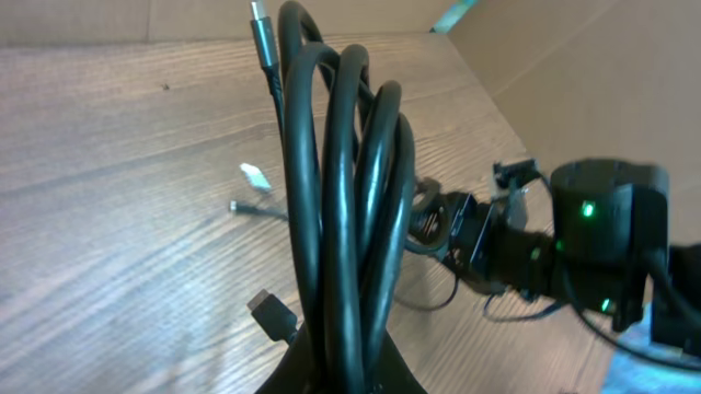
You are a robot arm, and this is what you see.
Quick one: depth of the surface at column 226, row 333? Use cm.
36.0

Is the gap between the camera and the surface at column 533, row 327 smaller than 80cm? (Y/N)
Y

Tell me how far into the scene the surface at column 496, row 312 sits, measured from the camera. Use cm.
57.3

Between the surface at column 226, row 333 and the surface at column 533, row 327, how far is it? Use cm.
50.7

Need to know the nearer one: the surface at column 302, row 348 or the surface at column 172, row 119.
surface at column 302, row 348

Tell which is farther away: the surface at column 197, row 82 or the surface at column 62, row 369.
surface at column 197, row 82

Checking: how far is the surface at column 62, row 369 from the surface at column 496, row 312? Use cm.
55.1

